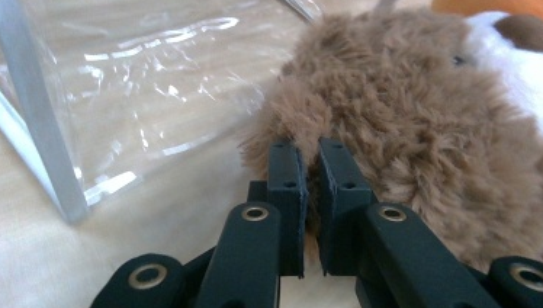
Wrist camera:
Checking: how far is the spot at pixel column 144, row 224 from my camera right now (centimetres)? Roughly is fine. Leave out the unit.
16
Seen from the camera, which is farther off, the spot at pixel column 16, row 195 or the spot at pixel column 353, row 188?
spot at pixel column 16, row 195
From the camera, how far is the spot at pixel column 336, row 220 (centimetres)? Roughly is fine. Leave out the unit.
8
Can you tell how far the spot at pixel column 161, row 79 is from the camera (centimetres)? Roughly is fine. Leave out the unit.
22
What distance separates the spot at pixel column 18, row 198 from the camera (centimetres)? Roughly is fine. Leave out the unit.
15
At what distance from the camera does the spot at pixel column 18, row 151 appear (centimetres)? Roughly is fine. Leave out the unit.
16
